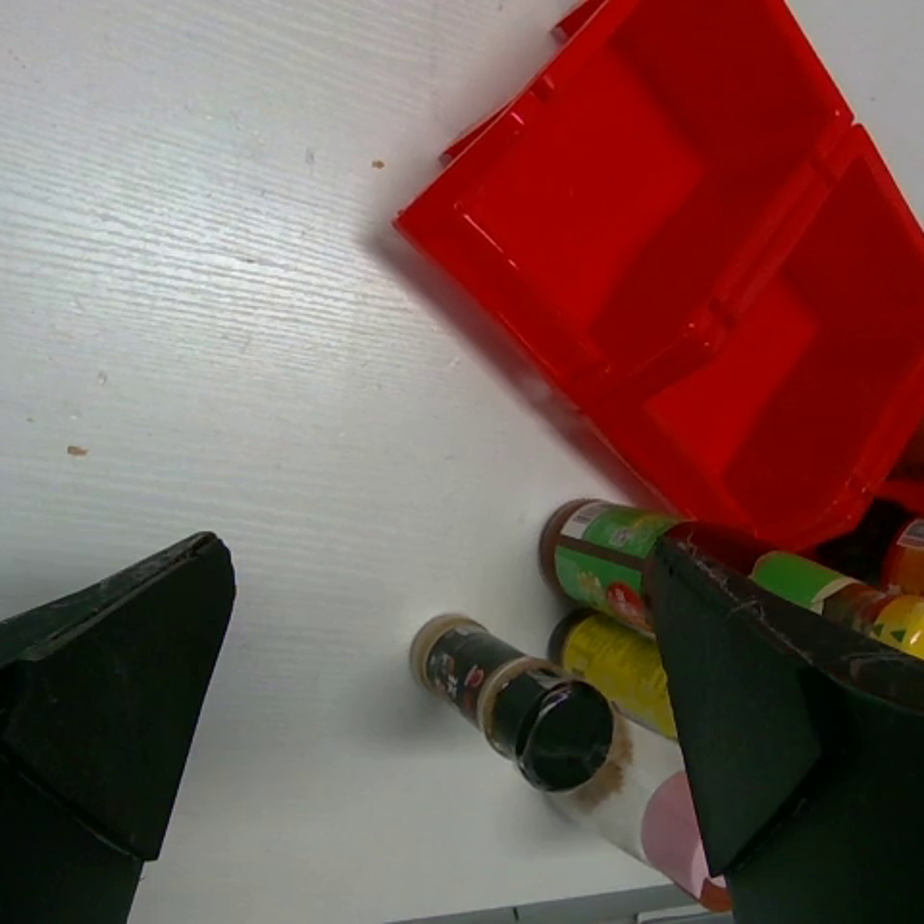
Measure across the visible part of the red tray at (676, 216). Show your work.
Physical span ≈ 18.2 cm
Edge pixels: (575, 403), (857, 127)
Span in pixels = √((857 - 575)² + (403 - 127)²) = 395 px
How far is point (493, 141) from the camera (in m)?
0.28
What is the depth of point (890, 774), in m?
0.06
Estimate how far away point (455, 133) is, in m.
0.34
